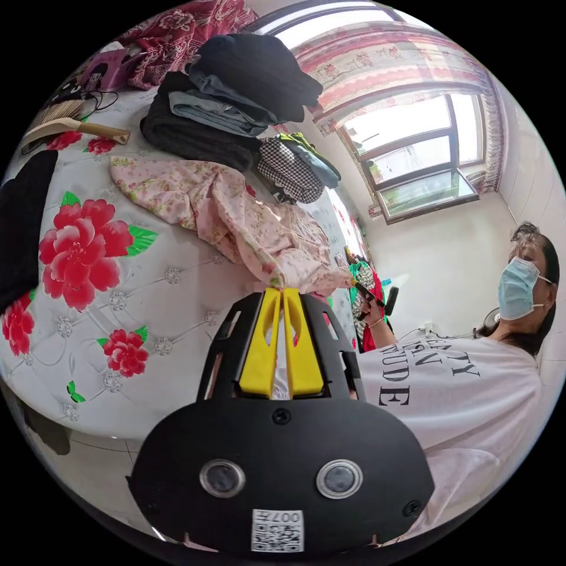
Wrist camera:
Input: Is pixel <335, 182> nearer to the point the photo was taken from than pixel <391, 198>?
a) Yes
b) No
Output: a
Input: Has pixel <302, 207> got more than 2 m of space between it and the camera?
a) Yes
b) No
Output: b
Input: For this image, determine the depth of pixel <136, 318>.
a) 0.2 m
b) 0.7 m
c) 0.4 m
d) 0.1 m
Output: a
